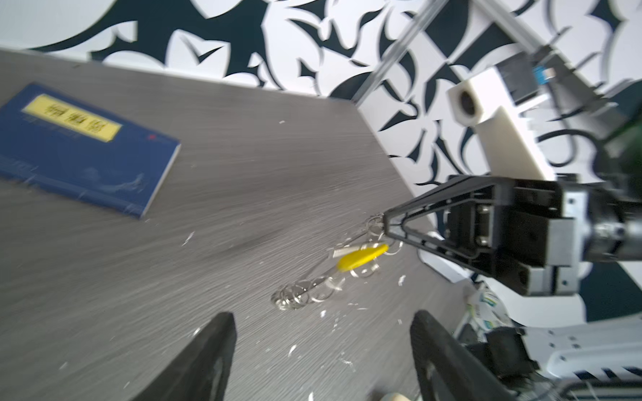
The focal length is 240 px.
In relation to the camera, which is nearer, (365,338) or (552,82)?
(365,338)

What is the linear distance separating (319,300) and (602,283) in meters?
0.693

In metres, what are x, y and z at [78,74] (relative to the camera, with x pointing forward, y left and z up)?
(0.378, 0.390, 0.189)

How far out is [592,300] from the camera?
23.85 inches

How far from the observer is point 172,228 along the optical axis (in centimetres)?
35.0

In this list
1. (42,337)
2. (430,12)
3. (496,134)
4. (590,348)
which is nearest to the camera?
(496,134)

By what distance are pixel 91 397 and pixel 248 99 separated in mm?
535

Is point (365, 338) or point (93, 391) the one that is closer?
point (93, 391)

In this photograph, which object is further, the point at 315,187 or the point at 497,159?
the point at 315,187

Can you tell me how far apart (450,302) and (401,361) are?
24.7 centimetres

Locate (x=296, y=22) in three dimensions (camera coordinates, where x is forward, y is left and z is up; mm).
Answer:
(564, 58, 404)

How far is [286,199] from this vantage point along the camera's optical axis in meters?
0.494

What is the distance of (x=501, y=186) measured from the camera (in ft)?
0.538

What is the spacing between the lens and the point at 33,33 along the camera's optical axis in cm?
36.1

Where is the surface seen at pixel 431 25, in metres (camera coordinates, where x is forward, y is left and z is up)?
(0.733, -0.346, 0.513)

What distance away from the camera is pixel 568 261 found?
143 millimetres

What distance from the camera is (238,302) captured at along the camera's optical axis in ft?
1.160

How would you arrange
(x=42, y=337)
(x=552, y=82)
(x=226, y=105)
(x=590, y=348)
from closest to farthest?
(x=42, y=337)
(x=590, y=348)
(x=226, y=105)
(x=552, y=82)

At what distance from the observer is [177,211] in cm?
36.4

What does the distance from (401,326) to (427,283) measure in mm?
161

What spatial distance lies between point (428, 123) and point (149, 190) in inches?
30.89

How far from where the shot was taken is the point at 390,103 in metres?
0.874

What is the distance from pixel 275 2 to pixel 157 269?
1.740 feet
